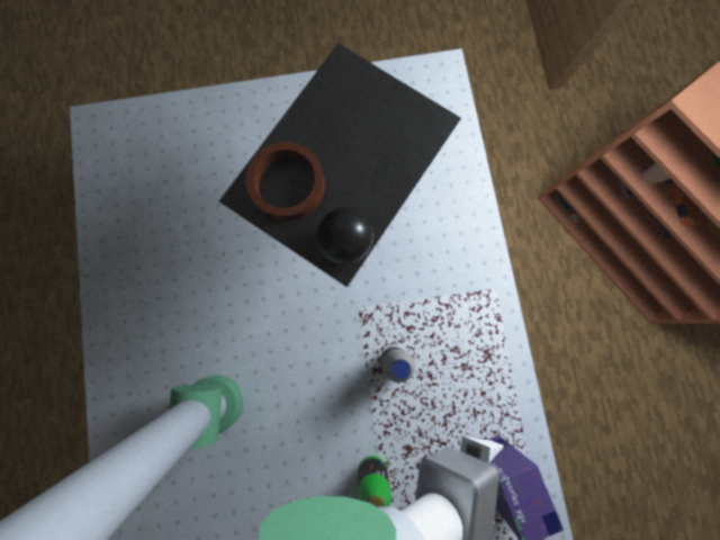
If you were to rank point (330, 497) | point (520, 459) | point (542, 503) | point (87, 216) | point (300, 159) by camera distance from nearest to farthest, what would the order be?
point (330, 497)
point (300, 159)
point (542, 503)
point (520, 459)
point (87, 216)

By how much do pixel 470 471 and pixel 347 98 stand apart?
1.504 feet

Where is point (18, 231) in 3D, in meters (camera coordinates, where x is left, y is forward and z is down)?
(1.415, 1.551, -0.161)

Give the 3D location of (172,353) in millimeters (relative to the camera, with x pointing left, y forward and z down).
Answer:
(379, 757, 170)

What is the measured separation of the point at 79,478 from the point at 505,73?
1.92 meters

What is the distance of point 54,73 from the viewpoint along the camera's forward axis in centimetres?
165.6

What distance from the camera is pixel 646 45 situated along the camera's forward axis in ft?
5.52

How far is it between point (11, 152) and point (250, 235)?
1.56m

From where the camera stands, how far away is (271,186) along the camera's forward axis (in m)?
0.49

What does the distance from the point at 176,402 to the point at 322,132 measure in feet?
1.60

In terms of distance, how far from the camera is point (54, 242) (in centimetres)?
154.4

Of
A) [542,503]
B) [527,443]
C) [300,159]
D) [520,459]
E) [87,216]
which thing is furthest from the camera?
[87,216]

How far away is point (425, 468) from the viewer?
1.092 ft

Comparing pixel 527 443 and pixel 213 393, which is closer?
pixel 213 393

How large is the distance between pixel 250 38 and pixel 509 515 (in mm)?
1940

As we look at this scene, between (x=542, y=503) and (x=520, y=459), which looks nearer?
(x=542, y=503)

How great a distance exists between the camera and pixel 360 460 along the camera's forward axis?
72.8 centimetres

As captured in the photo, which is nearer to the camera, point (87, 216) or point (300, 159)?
point (300, 159)

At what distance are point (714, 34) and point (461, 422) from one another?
2.18 m

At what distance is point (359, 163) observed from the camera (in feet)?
1.61

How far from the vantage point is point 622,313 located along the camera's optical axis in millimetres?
1505

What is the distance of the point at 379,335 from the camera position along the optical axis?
76.2cm

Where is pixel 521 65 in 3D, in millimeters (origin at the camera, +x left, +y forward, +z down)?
(-719, 1666, -909)
